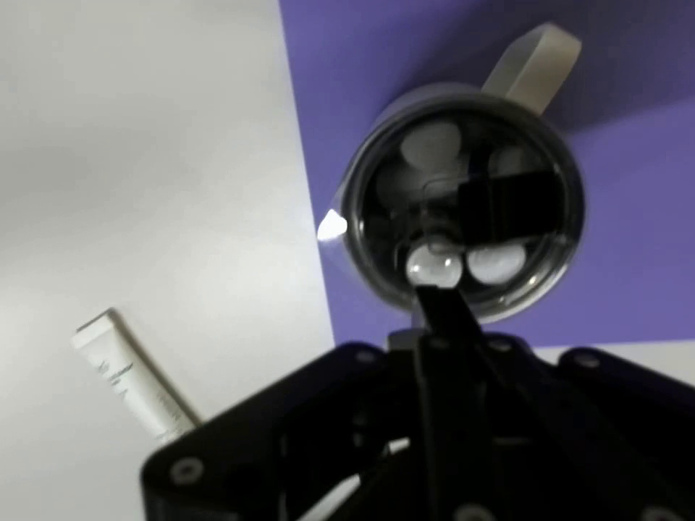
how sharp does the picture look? it's a bit soft and blurry overall.
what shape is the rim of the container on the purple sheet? round, like a circle
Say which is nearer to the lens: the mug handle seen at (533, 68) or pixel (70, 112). It's the mug handle seen at (533, 68).
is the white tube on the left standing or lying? lying
